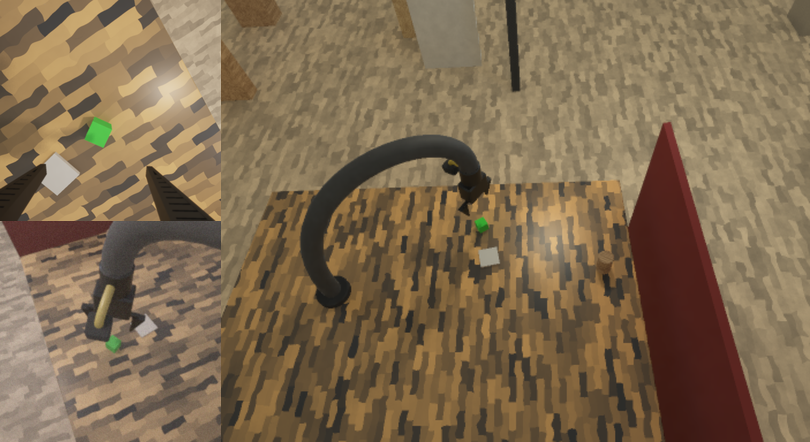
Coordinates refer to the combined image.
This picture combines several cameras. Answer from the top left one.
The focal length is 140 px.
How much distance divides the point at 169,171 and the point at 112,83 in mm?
180

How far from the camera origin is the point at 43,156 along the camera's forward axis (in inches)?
8.95

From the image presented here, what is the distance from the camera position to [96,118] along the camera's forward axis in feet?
0.706

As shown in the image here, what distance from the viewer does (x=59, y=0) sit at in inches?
7.43

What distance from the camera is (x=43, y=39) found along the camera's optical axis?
19.7 cm

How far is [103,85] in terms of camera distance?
21.1 cm

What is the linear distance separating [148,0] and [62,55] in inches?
5.58

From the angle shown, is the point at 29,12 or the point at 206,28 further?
the point at 206,28

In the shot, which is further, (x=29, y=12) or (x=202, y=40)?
(x=202, y=40)

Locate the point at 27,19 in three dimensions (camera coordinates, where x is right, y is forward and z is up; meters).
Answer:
(-0.115, 0.191, 0.125)

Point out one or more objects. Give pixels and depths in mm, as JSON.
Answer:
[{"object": "tile", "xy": [59, 174], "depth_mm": 227}, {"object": "cube", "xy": [98, 132], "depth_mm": 193}]

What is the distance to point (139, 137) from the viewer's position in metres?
0.227

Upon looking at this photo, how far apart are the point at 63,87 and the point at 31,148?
4.41 inches

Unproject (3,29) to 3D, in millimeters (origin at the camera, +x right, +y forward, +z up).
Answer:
(-148, 193, 113)

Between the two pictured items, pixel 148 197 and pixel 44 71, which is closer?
pixel 44 71

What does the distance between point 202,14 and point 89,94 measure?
42.36 inches

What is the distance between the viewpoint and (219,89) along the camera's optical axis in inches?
37.98

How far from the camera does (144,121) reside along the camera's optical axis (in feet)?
0.730
